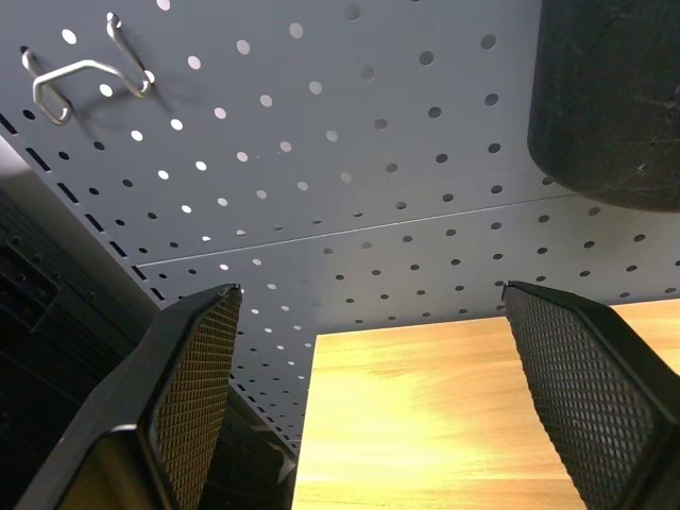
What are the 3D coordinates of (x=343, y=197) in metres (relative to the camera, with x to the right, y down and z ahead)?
(0.002, -0.034, 0.241)

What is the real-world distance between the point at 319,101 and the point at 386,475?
0.695 ft

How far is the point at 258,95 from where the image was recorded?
0.661ft

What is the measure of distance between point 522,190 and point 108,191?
0.802 ft

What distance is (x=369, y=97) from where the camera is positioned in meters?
0.197

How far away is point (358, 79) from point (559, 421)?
162 millimetres

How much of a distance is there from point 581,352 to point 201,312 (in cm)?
6.9

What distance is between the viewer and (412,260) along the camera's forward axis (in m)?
0.273

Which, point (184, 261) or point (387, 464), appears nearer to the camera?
point (387, 464)

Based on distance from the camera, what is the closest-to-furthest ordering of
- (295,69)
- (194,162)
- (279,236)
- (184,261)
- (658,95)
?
1. (658,95)
2. (295,69)
3. (194,162)
4. (279,236)
5. (184,261)

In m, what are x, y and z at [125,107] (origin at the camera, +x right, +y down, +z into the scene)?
(-0.111, -0.077, 0.214)

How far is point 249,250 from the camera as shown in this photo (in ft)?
0.933

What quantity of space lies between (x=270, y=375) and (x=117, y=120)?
0.286 meters

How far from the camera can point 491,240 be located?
25.0 centimetres

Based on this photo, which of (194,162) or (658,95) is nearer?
(658,95)

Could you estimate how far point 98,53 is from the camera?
19.2 cm

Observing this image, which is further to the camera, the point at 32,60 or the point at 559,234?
the point at 559,234

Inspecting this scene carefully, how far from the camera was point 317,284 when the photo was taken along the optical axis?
303mm

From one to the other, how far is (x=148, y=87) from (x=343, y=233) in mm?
132

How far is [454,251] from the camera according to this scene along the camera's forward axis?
10.28 inches

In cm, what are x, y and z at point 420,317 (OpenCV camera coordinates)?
(6.0, 4.5, 31.4)

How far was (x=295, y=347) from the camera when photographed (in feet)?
1.227

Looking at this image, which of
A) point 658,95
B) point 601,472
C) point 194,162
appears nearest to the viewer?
point 601,472
